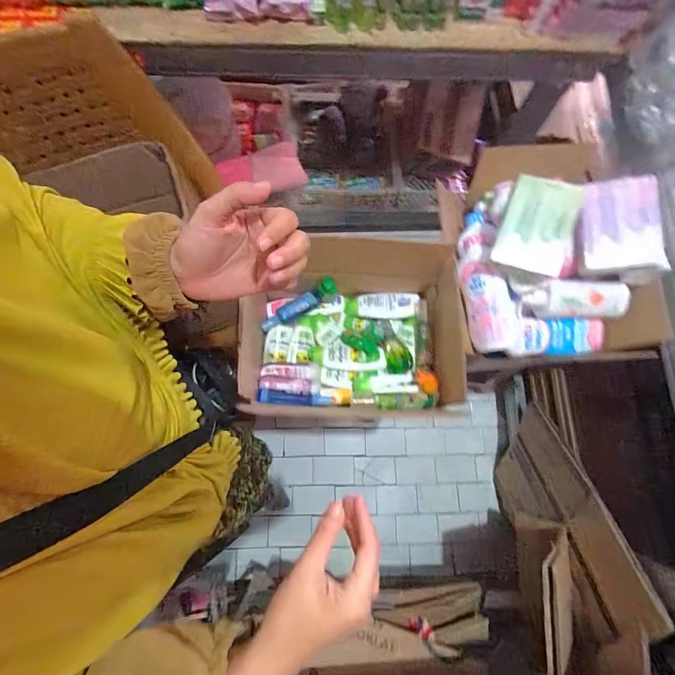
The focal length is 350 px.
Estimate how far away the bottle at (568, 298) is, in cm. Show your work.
Endpoints: (519, 298), (631, 297)
Real size ≈ 21.6 cm
Apparent size = √((631 − 519)² + (298 − 297)²) = 112 px
Depth = focal length × real size ÷ apparent size = 350 × 21.6 ÷ 112 = 67.5 cm
